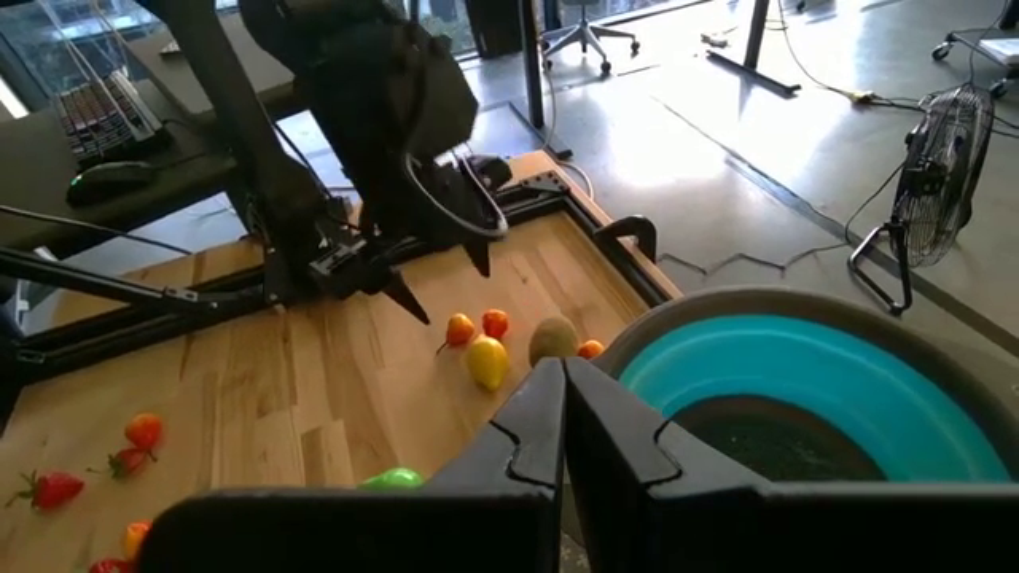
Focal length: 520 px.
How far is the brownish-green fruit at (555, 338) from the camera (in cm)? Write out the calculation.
Actual size ≈ 4.9 cm
Endpoints: (529, 345), (575, 333)
Apparent size = √((575 − 529)² + (345 − 333)²) = 48 px
Distance from the camera = focal length × actual size ÷ apparent size = 520 × 4.9 ÷ 48 = 53.1 cm
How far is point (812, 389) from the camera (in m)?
0.315
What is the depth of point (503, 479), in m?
0.058
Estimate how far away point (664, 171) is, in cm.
242.1
